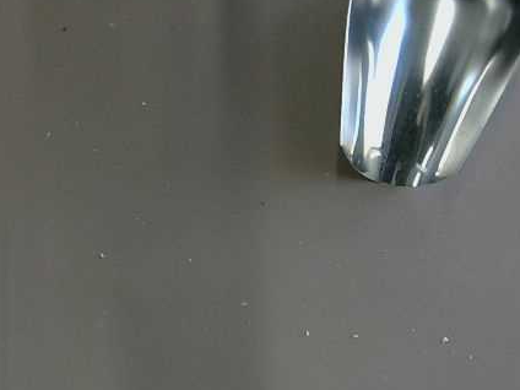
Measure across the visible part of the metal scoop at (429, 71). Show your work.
Physical size ≈ 8.9 cm
Opposite edges: (342, 64), (512, 79)
Size in the image = √((512 - 342)² + (79 - 64)²) = 171 px
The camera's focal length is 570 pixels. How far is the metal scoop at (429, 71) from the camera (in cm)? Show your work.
Distance from the camera = focal length · physical size / size in the image = 570 · 8.9 / 171 = 29.7 cm
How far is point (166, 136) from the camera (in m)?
0.35
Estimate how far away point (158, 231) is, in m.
0.36
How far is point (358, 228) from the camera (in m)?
0.34
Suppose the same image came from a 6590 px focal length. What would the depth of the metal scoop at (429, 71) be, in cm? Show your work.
Distance from the camera = focal length · physical size / size in the image = 6590 · 8.9 / 171 = 343.0 cm
